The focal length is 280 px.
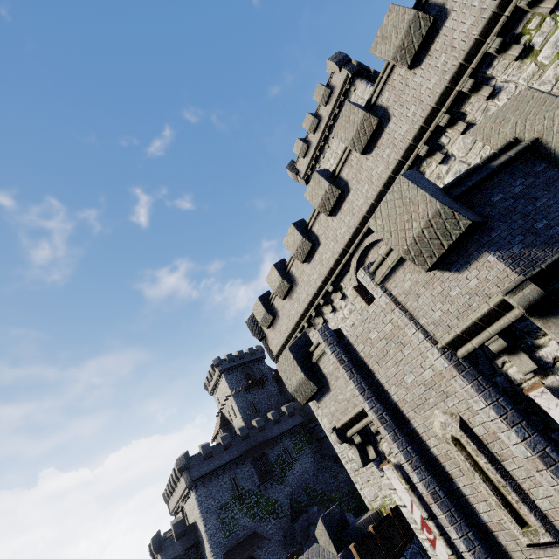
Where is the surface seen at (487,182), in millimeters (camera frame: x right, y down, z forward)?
(4641, -2150, 6227)

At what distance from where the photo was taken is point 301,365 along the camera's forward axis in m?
10.1

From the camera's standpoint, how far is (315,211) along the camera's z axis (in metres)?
14.2

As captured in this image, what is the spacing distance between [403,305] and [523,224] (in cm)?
288

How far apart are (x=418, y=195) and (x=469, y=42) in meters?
6.36

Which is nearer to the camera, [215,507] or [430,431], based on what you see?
[430,431]

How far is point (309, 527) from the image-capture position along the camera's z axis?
35.4m

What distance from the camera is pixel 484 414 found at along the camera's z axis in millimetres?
5812

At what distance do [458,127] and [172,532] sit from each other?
50999 mm

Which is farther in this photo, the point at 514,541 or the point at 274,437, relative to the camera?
the point at 274,437

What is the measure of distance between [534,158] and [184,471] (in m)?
46.1

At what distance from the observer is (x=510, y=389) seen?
232 inches

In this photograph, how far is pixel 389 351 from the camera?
26.5 ft

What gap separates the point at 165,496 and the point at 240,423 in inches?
724

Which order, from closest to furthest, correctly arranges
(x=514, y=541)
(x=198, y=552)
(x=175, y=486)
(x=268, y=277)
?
(x=514, y=541), (x=268, y=277), (x=198, y=552), (x=175, y=486)

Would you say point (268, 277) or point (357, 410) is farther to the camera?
point (268, 277)

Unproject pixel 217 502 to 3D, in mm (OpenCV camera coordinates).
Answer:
(-8062, 29218, 36594)

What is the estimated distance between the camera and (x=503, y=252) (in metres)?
5.51

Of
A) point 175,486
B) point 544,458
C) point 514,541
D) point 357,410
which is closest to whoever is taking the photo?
point 544,458

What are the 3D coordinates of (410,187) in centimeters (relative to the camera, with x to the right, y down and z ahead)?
(280, -198, 600)

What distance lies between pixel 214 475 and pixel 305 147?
142 ft

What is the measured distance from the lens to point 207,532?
34281 mm

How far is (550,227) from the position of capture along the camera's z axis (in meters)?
5.42
